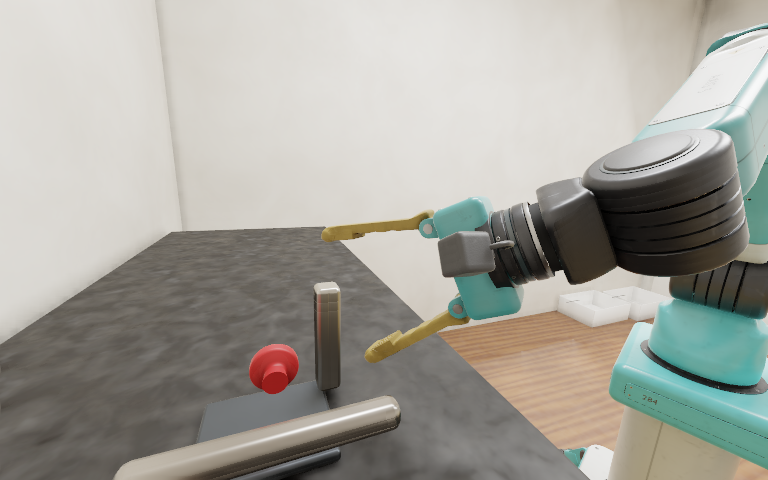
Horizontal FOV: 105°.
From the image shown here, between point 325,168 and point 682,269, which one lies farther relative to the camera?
point 325,168

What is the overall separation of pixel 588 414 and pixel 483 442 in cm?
167.9

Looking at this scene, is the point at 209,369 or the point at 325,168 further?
the point at 325,168

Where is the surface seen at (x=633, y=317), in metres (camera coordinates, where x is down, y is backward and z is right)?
(0.667, -2.569, 2.149)

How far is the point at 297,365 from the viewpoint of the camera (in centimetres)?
28.6

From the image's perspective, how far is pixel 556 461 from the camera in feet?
0.952

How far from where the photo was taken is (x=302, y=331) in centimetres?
51.1

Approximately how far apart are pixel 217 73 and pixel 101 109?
758 mm

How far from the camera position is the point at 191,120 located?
1437 millimetres

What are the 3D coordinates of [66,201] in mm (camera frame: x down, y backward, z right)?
(-85, -656, -698)

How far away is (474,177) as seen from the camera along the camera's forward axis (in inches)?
82.21

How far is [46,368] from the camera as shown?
399 mm

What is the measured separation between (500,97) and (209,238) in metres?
1.958

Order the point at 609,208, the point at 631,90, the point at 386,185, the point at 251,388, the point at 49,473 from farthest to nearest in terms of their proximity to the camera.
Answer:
1. the point at 631,90
2. the point at 386,185
3. the point at 251,388
4. the point at 49,473
5. the point at 609,208

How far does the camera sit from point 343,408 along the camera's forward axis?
8.74 inches

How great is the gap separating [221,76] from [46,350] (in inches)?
55.69

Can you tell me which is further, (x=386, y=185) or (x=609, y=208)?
(x=386, y=185)

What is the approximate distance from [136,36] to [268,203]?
0.818 meters

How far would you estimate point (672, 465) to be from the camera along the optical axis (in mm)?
558

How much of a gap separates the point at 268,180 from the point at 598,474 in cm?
172.8

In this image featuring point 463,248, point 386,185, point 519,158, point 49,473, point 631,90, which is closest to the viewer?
point 463,248

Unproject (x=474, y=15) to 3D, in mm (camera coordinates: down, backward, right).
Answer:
(-1381, -1836, 557)

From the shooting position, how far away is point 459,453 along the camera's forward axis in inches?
11.63
